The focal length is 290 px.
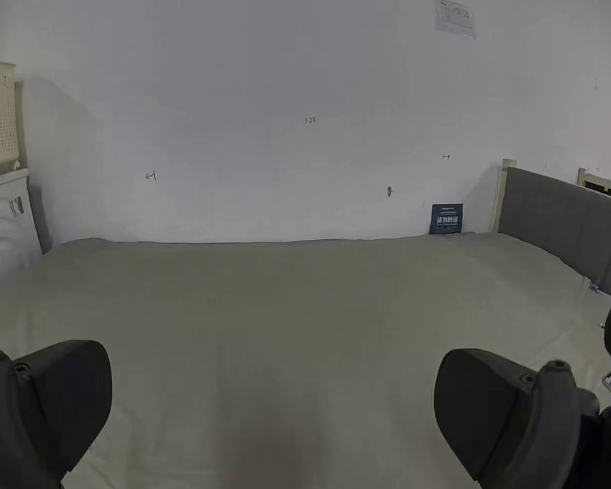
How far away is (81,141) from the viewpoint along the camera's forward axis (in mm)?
922

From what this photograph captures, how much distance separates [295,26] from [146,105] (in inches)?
25.62

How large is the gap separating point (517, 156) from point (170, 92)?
1.605m

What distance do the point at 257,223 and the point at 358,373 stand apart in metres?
0.777

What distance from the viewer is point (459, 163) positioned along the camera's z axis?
115.1 centimetres

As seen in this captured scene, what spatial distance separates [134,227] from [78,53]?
2.695 ft

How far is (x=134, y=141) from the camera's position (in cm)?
96.2

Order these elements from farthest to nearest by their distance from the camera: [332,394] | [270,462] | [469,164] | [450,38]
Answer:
1. [469,164]
2. [450,38]
3. [332,394]
4. [270,462]

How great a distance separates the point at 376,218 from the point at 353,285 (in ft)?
1.560

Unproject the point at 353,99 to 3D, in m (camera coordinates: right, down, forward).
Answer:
(0.193, -0.546, 1.006)

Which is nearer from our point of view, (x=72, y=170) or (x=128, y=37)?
(x=128, y=37)

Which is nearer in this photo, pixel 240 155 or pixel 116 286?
pixel 116 286

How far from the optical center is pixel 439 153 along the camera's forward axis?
112.4 centimetres

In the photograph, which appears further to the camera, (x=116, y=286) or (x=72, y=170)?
(x=72, y=170)

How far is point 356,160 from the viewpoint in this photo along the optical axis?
1101 millimetres

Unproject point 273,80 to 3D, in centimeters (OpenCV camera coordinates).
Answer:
(-11.1, -60.2, 94.6)

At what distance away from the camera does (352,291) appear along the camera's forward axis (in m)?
0.788

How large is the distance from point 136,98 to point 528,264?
1595mm

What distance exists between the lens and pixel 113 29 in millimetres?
761

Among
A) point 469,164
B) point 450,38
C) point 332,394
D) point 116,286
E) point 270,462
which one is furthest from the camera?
point 469,164

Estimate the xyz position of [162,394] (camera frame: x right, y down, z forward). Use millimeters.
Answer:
(-241, 271, 429)

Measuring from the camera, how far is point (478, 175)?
1.184m

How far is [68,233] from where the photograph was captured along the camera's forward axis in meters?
1.067
